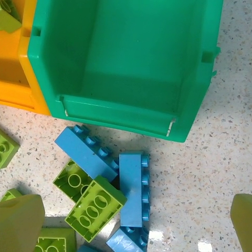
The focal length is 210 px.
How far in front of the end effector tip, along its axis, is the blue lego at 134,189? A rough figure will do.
7 cm
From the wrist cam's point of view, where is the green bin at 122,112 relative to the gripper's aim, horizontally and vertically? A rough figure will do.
1 cm to the left / 1 cm up
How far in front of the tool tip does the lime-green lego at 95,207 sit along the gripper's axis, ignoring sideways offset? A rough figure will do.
6 cm
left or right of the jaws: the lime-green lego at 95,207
Left
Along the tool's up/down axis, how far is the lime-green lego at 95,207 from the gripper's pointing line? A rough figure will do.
7 cm down
